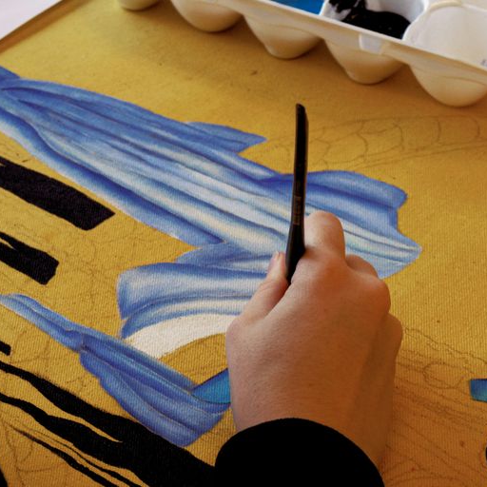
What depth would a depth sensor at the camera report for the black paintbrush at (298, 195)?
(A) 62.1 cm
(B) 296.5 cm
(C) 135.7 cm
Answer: (A) 62.1 cm
